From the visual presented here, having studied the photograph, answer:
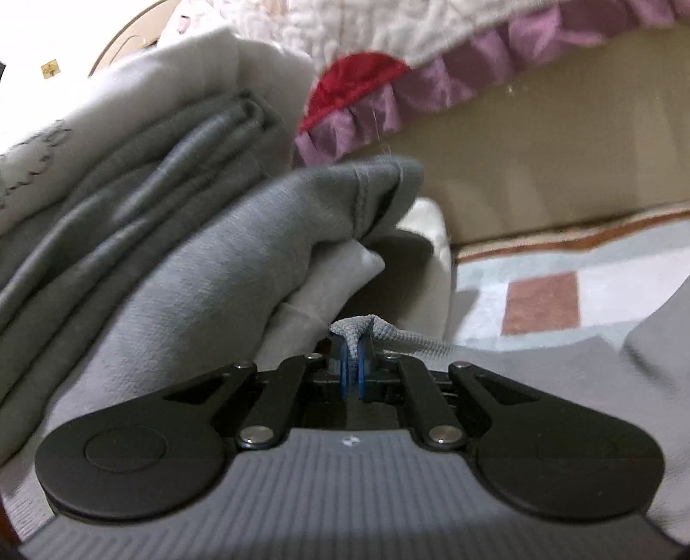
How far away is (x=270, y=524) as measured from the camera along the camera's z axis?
0.038m

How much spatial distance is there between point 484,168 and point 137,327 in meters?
0.325

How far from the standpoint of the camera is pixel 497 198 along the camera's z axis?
12.57 inches

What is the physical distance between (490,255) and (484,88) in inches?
7.01

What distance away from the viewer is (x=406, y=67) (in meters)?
0.253

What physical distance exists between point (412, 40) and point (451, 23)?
4.2cm

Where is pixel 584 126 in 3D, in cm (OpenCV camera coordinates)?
(21.6, -12.8, 21.3)

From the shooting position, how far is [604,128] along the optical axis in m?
0.202

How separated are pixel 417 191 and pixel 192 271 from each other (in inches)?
6.91

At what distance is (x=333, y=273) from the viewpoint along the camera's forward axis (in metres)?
0.192

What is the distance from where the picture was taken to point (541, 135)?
0.246m

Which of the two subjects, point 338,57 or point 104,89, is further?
point 338,57

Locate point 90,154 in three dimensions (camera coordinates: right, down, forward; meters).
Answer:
(-0.114, -0.050, 0.103)

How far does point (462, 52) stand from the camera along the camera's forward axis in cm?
21.5

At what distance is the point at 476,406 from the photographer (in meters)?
0.069

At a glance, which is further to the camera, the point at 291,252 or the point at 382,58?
the point at 382,58

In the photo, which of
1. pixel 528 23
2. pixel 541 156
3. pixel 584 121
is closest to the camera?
pixel 528 23

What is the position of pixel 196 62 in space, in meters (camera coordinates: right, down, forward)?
(-0.078, -0.105, 0.128)

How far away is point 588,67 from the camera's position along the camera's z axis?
0.175 meters

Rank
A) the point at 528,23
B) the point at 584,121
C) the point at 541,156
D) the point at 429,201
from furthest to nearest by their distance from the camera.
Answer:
the point at 429,201
the point at 541,156
the point at 584,121
the point at 528,23

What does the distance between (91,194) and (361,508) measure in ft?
0.493

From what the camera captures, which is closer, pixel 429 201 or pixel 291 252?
pixel 291 252

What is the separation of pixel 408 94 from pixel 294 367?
0.274 m
